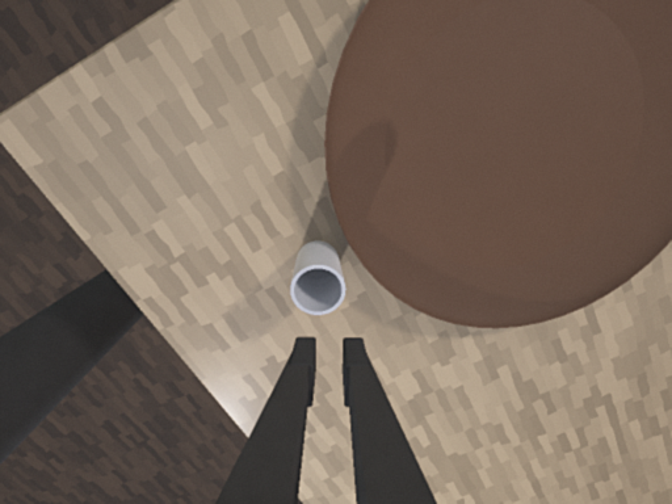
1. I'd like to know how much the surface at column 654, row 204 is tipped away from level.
24 degrees
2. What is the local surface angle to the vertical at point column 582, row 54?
90 degrees
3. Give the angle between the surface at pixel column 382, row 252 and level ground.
25 degrees
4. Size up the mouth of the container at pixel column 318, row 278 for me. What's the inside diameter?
2.9 centimeters
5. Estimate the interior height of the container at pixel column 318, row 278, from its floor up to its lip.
4.9 centimeters
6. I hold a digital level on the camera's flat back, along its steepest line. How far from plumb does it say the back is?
71 degrees
